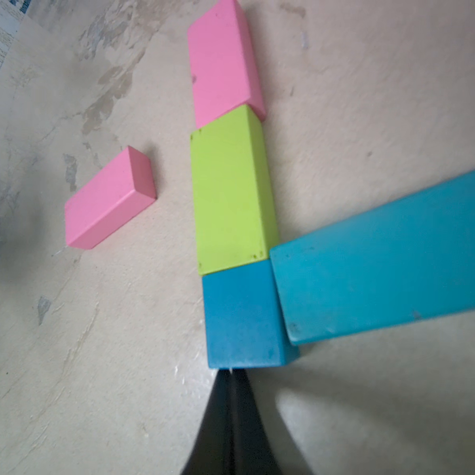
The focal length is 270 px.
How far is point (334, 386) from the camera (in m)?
0.09
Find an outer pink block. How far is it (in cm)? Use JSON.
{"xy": [119, 192], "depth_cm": 14.0}
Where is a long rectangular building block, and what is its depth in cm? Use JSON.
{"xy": [446, 251], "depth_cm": 6.6}
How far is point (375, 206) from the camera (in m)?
0.09
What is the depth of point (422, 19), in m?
0.09
